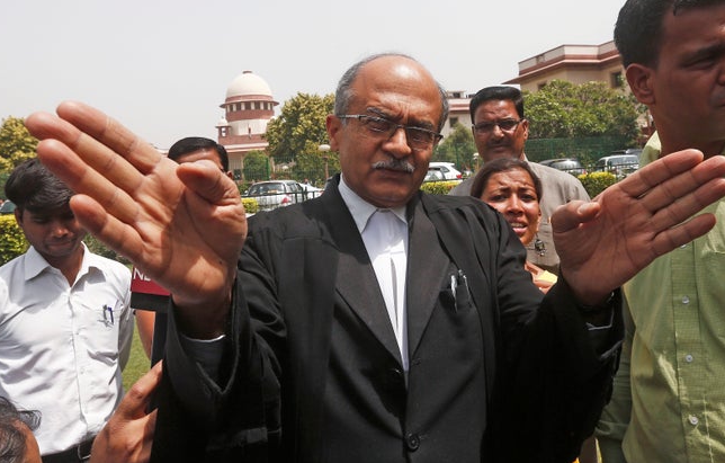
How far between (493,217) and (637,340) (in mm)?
596

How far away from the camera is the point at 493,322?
2.00 m

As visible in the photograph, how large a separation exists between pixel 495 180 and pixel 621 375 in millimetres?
1348

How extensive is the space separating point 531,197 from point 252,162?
34.4 meters

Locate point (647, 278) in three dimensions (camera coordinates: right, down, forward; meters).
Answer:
(0.86, 0.14, 2.02)

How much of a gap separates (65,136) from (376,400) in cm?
101

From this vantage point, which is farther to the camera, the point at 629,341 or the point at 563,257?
the point at 629,341

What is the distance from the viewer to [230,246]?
5.07 ft

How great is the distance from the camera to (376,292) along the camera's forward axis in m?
1.94

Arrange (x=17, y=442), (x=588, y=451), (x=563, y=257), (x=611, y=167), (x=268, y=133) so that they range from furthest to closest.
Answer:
(x=268, y=133) > (x=611, y=167) > (x=588, y=451) > (x=17, y=442) > (x=563, y=257)

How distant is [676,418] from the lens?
1887 mm

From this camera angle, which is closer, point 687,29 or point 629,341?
point 687,29

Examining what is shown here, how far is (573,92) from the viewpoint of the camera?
3620cm

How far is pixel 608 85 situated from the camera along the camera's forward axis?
42.5 meters

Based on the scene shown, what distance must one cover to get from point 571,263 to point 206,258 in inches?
34.9

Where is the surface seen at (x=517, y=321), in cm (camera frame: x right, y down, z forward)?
(46, 27, 199)

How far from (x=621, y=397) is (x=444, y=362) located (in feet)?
2.47

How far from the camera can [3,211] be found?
19.4 metres

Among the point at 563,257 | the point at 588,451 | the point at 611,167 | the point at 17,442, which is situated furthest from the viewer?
the point at 611,167

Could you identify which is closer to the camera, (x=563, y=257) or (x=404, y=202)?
(x=563, y=257)

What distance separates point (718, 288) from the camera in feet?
5.97

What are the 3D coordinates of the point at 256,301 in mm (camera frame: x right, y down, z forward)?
(-284, 186, 1814)

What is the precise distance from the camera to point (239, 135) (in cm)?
6186
